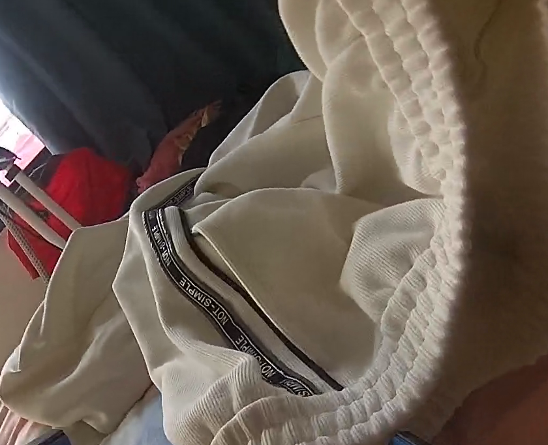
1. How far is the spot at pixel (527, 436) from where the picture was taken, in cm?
14.3 centimetres
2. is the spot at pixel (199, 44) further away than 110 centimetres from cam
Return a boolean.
true
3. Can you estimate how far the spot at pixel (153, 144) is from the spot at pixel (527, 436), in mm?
1574 millimetres
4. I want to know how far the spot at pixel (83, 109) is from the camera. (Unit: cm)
151.9 centimetres
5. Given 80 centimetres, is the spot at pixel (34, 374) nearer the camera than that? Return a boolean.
true
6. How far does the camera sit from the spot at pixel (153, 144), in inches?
63.0 inches
